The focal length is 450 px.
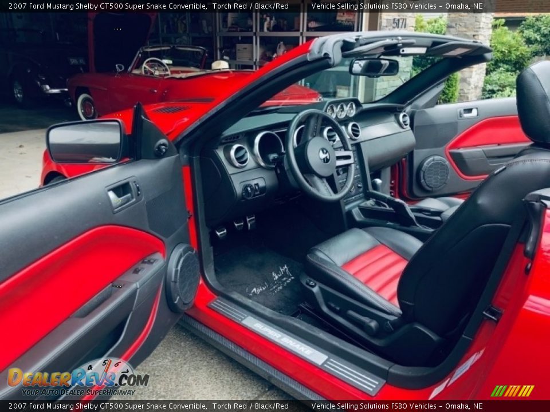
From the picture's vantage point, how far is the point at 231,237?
279cm

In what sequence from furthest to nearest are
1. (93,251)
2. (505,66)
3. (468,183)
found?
(505,66) > (468,183) > (93,251)

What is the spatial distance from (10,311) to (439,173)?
299cm

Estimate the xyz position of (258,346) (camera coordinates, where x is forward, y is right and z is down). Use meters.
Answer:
(1.91, -0.07, 0.60)

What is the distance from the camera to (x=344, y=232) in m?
2.42

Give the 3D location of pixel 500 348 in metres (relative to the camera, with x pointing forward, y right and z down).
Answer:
(1.13, 0.57, 0.36)

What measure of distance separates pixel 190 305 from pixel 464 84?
27.0 ft

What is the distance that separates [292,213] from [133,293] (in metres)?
1.32

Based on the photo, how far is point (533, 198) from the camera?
111 centimetres

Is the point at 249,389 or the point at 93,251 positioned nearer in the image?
the point at 93,251

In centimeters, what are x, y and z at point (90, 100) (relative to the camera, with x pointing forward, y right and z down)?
(705, -291, -167)

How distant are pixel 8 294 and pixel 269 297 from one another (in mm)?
1458

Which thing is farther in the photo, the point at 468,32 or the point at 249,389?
the point at 468,32

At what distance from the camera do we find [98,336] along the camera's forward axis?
4.86ft

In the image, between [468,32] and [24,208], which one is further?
[468,32]

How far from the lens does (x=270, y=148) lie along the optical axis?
8.00ft

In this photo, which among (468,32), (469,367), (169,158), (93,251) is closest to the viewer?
(469,367)

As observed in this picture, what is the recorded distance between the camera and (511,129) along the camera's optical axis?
3.39 metres

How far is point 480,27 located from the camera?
8062 millimetres

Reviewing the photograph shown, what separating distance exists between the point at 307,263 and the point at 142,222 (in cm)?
78

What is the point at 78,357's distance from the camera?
142cm

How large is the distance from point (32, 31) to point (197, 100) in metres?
7.76

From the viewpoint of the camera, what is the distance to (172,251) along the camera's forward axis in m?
1.94
